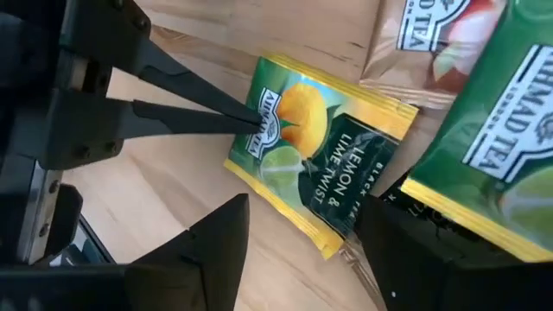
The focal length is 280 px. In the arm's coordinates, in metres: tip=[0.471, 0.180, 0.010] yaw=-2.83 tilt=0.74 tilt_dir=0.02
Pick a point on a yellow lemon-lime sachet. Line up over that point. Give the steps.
Yellow lemon-lime sachet: at (312, 161)
Spot straight below the gripper: (320, 198)
Gap right in the picture ≈ -0.005 m
Gap up in the picture ≈ 0.015 m
Picture right, in the arm's axes = (cos(yaw), sin(yaw)) = (cos(-2.83), sin(-2.83)) = (-0.952, -0.307)
Picture up, in the arm's axes = (-sin(yaw), cos(yaw)) = (0.307, -0.952)
Move = gap right × picture right + gap up × picture up = -0.005 × (-0.952, -0.307) + 0.015 × (0.307, -0.952) = (0.009, -0.013) m
Target = tip + move = (0.471, 0.180) + (0.009, -0.013) = (0.480, 0.167) m
Length of the move = √(0.009² + (-0.013)²) = 0.016 m
Lined up to begin with (within 0.02 m)? 0.016 < 0.02, so yes
